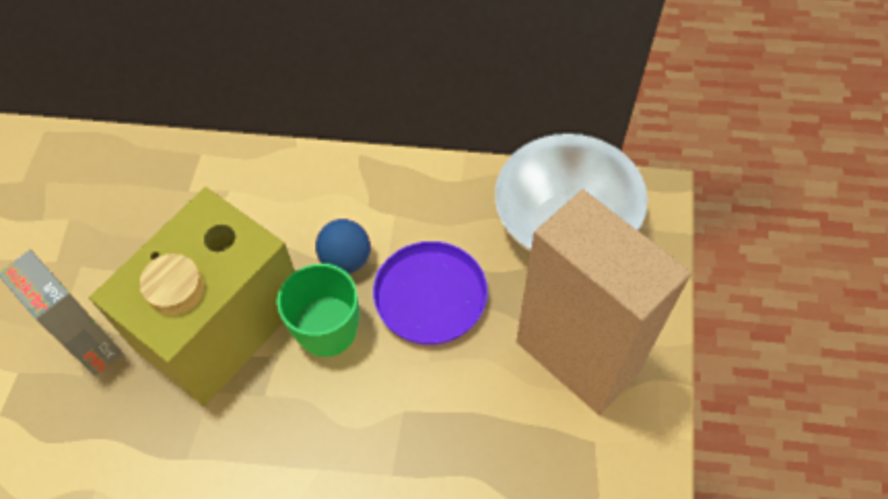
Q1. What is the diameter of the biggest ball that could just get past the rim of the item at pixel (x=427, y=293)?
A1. approximately 0.078 m

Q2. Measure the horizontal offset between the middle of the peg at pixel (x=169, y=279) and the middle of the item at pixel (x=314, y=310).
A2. approximately 0.084 m

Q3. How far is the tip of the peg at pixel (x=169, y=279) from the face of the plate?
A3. approximately 0.013 m

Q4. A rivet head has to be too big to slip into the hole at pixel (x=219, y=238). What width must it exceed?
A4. approximately 0.021 m

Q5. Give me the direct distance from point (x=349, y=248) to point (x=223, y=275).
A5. approximately 0.095 m

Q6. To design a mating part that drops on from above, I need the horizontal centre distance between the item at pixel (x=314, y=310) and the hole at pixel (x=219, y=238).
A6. approximately 0.066 m

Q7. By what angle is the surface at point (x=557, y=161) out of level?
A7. approximately 46°

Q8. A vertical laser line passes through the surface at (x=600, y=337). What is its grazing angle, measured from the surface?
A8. approximately 0°

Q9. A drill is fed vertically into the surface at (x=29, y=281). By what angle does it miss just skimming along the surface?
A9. approximately 90°

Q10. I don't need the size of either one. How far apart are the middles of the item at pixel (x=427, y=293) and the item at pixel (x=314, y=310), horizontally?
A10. approximately 0.077 m

